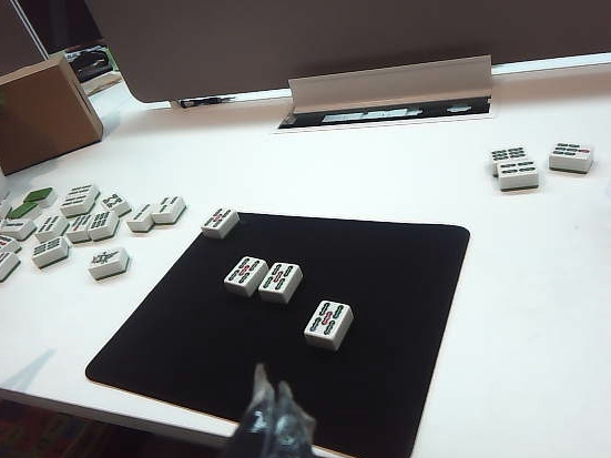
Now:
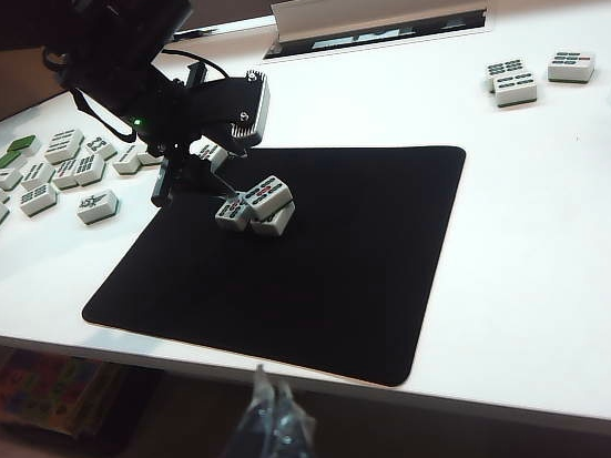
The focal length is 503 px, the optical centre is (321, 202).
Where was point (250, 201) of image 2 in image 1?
[258, 267]
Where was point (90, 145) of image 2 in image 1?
[105, 202]
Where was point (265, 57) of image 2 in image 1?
[280, 126]
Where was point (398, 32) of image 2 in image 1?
[406, 112]
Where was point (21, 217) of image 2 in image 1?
[31, 269]
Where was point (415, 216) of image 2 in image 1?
[419, 293]
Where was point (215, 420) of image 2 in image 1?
out of view
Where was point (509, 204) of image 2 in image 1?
[511, 287]
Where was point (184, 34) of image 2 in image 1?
[203, 100]
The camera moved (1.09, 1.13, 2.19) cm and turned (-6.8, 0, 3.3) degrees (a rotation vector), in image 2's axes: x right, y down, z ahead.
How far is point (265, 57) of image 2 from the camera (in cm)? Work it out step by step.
Same point in image 1: (280, 126)
Lens distortion: small
Without the rotation = (280, 126) rotated by (6.8, 0, -3.3) degrees = (273, 66)
Shift in y = 66 - 57 = 9 px, too small to triangulate
Depth by eye ~ 89.9 cm
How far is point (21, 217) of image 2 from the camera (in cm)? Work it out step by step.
Same point in image 1: (31, 269)
Lens distortion: small
Without the rotation = (31, 269) rotated by (6.8, 0, -3.3) degrees = (37, 225)
Shift in x = 37 - 21 = 16 px
Pixels from centre = 37 - 321 = -284 px
Depth = (focal length * move right - pixels from centre * move ahead) / shift = (503 * 1.09 - (-284) * 2.19) / 16 = (548.27 - (-621.96)) / 16 = 1170.23 / 16 = 73.1 cm
